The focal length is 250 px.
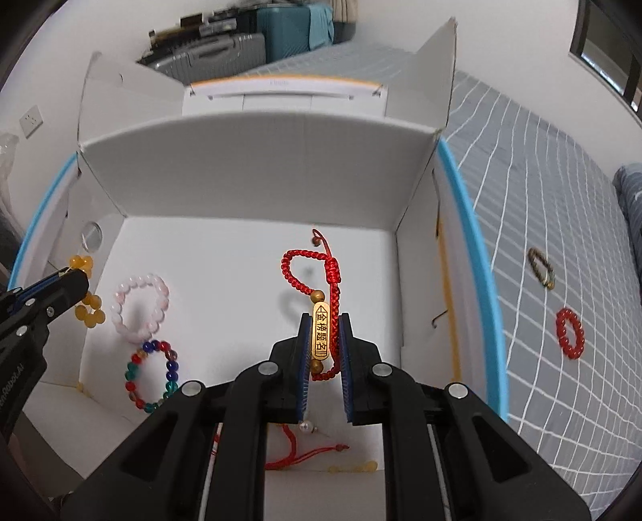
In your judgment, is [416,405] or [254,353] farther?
[254,353]

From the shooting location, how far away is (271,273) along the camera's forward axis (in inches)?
8.27

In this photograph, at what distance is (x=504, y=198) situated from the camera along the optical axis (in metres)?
0.332

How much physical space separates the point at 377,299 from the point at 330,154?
0.123 meters

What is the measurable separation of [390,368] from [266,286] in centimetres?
14.8

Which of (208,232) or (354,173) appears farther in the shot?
(208,232)

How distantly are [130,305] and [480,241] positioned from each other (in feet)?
0.927

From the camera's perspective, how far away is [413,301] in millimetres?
176

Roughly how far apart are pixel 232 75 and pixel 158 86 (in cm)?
54.5

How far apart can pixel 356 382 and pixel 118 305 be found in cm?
24.3

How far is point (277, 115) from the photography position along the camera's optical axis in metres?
0.138

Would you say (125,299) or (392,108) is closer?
(125,299)

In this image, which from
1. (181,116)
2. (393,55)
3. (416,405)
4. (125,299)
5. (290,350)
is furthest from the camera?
(393,55)

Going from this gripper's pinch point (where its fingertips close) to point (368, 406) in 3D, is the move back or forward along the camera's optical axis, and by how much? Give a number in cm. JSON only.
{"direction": "back", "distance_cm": 6.6}

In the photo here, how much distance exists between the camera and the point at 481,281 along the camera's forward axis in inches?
3.67

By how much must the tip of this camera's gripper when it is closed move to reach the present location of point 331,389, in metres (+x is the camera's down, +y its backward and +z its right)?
(0.060, -0.039, 0.002)

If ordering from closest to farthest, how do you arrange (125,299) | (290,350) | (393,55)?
1. (290,350)
2. (125,299)
3. (393,55)

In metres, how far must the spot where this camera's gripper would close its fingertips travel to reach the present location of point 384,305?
0.087

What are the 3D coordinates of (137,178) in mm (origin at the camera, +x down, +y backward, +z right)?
(-80, -177, -184)

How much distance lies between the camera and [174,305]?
0.188m

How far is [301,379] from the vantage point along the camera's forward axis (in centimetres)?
7.3

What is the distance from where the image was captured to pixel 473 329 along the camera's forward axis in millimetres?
94

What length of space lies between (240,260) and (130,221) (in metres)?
0.169

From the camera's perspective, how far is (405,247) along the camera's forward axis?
0.209 metres

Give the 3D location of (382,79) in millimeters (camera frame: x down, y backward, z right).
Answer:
(-566, -605, 172)

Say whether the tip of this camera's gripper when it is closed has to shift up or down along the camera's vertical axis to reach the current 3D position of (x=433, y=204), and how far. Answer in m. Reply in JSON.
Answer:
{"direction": "up", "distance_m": 0.074}

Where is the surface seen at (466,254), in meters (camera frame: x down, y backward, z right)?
(-0.003, -0.106, 0.067)
